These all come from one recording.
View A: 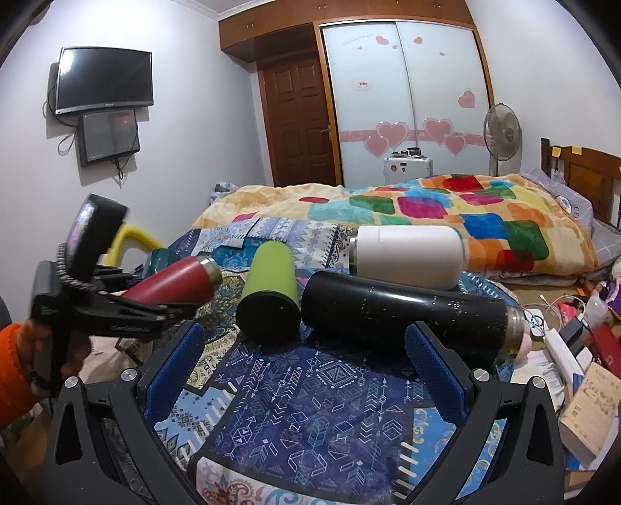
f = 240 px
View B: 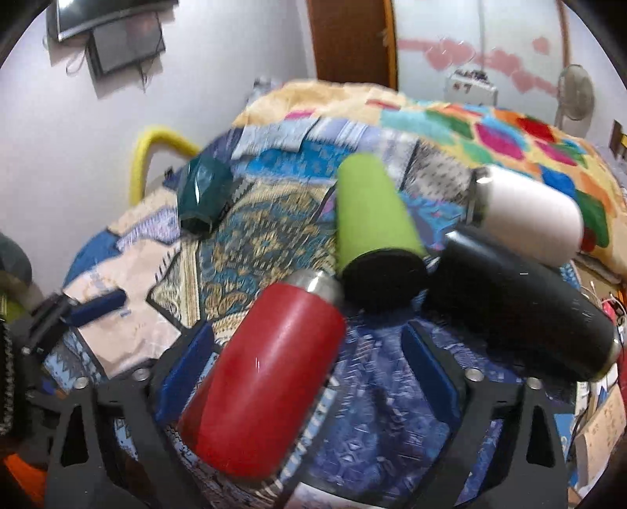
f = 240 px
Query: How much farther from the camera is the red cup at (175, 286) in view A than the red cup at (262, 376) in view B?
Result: 0.12m.
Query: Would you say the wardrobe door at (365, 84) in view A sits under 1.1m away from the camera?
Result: No.
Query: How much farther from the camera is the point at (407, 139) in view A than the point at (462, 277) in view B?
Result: 1.62m.
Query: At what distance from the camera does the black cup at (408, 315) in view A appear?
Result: About 0.17m.
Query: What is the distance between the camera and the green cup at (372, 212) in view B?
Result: About 0.17m.
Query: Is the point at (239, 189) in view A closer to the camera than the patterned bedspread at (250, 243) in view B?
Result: No.
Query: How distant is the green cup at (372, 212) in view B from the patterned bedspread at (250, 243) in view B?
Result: About 0.14m.
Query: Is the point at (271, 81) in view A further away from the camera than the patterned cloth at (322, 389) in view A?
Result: Yes.
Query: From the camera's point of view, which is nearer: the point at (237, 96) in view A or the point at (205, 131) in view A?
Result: The point at (205, 131) in view A.
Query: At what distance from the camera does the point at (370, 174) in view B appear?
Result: About 0.22m.
